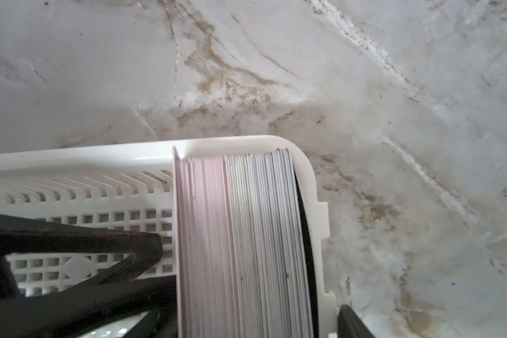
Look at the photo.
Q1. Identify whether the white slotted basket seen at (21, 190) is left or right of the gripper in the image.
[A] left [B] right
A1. A

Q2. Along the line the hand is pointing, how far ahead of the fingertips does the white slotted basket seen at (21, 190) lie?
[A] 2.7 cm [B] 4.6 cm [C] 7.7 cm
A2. B

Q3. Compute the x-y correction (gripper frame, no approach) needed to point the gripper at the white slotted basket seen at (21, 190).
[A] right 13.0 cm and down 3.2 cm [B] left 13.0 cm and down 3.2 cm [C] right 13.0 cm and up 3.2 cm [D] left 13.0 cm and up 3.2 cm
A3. D

